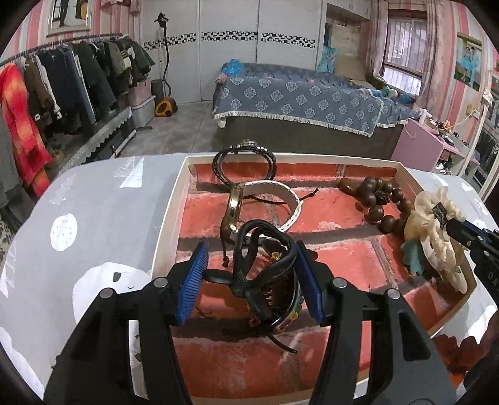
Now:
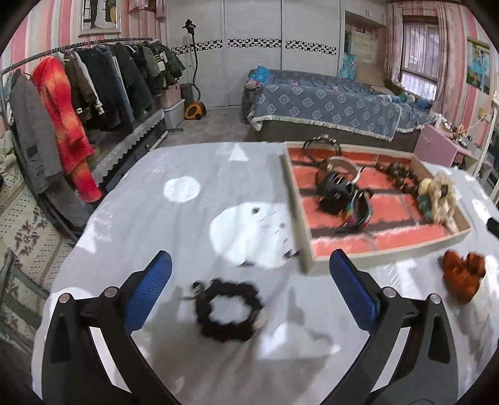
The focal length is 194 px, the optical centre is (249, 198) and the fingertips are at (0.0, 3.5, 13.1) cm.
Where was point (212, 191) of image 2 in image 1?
[87, 237]
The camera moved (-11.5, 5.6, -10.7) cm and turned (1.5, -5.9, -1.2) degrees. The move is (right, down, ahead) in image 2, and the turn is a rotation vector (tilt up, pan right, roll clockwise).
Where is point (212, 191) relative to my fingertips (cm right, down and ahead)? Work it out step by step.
Match in image 1: (87, 237)
Lens distortion: too large to triangulate
Depth ≈ 28.2 cm
Right of the camera = (x - centre x) * depth / focal length = (212 - 249) * 28.2 / 194 = -5.4 cm
Down from the camera = (y - centre y) * depth / focal length = (191 - 198) * 28.2 / 194 = -1.0 cm
Offset = (right, down, depth) - fingertips = (-5.4, -1.0, 28.2) - (0.0, 3.5, 13.1) = (-5.4, -4.5, 15.1) cm
Would the fingertips close on that exact spot? no
